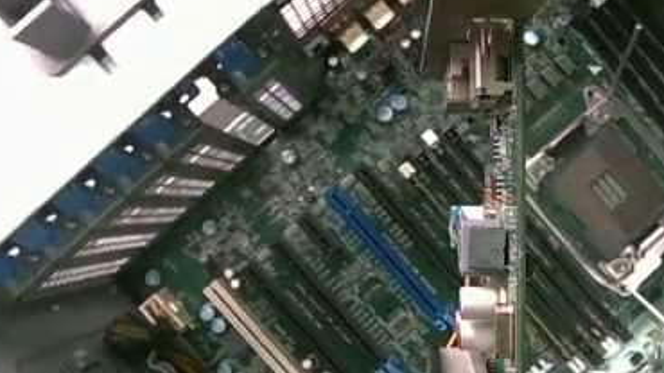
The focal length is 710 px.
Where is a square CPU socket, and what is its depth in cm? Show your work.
Pixel: (605, 189)
Edge pixels: (575, 154), (643, 232)
Apparent size = sqrt((643 - 575)**2 + (232 - 154)**2) = 103 px
Physical size ~ 5.8 cm
Depth = focal length * physical size / apparent size = 710 * 5.8 / 103 = 40.0 cm
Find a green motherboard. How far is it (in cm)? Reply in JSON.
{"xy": [327, 234], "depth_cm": 38.9}
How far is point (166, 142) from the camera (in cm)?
27.8
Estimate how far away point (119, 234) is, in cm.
31.7
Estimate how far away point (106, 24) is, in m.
0.399
